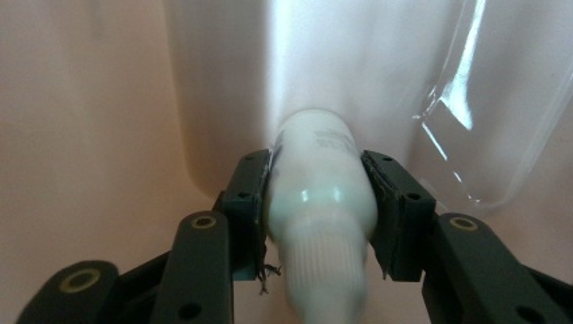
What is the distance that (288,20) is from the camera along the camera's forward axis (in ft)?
0.337

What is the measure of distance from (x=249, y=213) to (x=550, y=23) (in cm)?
11.3

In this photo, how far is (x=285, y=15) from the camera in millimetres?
102

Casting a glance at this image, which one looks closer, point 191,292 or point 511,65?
point 191,292

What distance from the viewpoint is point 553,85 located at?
0.103 metres

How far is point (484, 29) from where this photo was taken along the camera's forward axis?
0.098 m

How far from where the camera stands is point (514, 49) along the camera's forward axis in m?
0.100

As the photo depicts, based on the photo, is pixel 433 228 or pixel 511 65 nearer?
pixel 433 228

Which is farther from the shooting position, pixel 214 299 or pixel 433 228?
pixel 433 228

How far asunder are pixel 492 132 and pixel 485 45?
1.36 inches

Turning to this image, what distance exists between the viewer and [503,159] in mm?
120

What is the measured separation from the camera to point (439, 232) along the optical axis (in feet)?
0.218

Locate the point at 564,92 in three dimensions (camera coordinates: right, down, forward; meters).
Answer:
(0.099, -0.025, 0.104)

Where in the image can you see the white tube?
(316, 139)

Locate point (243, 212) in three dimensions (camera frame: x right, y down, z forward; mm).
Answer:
(-11, 13, 74)

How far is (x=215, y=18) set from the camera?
10.5cm

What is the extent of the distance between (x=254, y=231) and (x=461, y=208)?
10.6 centimetres
